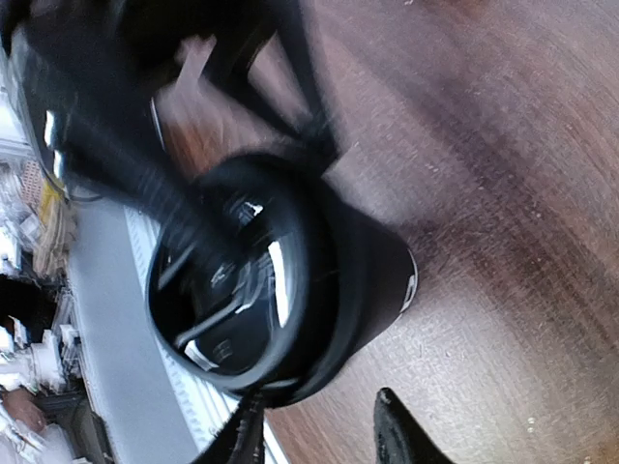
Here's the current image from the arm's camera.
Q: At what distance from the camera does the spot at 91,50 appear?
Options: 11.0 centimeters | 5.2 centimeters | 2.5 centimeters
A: 5.2 centimeters
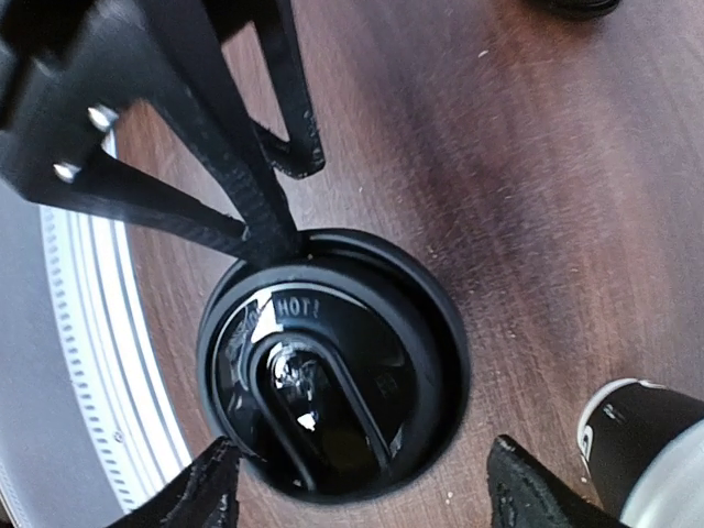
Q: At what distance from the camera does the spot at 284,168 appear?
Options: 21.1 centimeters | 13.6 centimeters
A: 13.6 centimeters
